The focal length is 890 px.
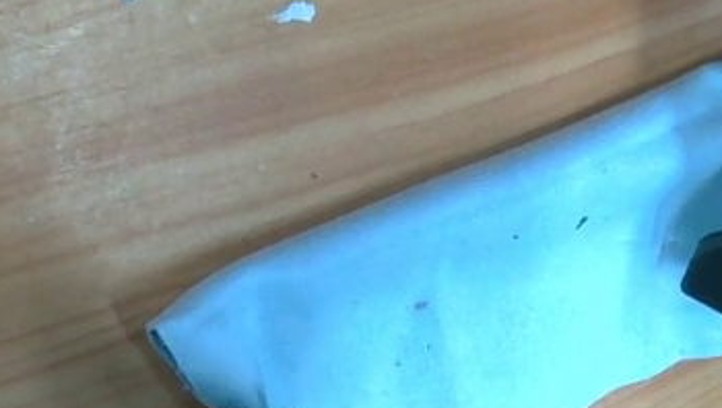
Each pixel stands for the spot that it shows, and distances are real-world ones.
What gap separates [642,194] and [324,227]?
0.069 m

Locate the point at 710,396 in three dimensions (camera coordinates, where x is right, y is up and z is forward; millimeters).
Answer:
(86, -48, 228)

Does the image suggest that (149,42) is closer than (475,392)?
Yes

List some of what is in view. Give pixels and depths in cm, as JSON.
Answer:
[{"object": "cloth", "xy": [481, 308], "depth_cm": 16.8}]

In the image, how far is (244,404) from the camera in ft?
0.474

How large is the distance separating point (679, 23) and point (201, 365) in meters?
0.111

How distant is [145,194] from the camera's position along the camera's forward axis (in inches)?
5.01

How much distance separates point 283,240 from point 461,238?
0.033 m

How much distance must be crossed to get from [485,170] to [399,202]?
0.059 ft

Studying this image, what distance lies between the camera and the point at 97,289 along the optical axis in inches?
4.99

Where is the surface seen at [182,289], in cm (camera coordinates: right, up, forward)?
(-2.8, -1.3, 13.5)

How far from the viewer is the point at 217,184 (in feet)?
0.438

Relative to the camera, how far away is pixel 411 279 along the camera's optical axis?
6.15 inches

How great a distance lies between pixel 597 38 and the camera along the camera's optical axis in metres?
0.169

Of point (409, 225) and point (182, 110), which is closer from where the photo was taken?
point (182, 110)

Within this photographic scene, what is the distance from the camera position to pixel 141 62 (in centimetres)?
12.2

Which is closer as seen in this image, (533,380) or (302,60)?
(302,60)

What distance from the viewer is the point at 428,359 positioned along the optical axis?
16.5 cm
